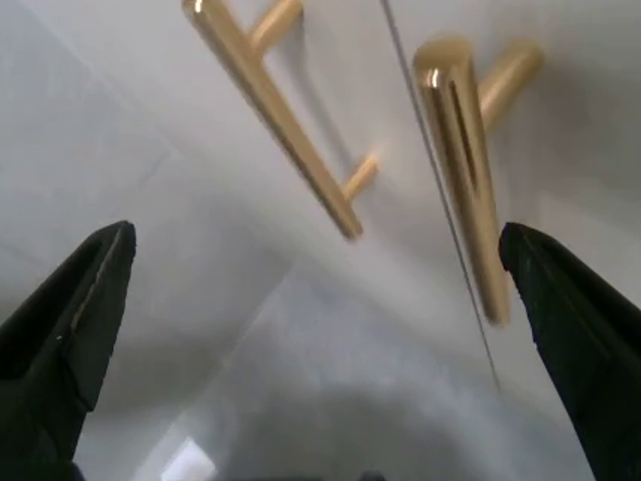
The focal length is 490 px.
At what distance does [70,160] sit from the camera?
1.681 feet

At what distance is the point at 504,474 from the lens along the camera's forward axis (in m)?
0.65

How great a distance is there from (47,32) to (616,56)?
486 mm

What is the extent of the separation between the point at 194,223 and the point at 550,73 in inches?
23.41

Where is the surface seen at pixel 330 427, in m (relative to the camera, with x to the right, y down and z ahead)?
(0.015, 0.293, 0.759)

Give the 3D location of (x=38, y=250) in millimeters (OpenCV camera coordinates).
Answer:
(-322, 11, 532)

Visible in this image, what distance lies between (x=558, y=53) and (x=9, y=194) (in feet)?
1.72

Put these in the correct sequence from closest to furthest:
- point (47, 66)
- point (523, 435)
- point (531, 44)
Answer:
point (531, 44) < point (47, 66) < point (523, 435)

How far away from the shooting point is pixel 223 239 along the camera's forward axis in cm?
72.6

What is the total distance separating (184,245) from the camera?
2.229ft

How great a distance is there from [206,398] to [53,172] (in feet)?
1.70

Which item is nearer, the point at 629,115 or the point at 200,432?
the point at 629,115

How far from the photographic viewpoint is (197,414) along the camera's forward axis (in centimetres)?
86.6

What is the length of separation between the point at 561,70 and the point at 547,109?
0.02 meters

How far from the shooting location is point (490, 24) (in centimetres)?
12.5

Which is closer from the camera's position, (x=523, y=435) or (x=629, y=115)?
(x=629, y=115)

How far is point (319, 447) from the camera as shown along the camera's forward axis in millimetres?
754

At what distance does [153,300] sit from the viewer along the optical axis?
27.09 inches

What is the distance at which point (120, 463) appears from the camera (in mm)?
812

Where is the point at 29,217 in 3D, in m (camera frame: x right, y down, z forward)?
(-0.317, -0.025, 0.507)

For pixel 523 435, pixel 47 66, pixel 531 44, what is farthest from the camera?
pixel 523 435

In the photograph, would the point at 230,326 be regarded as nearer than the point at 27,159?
No

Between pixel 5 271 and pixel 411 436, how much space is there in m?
0.58
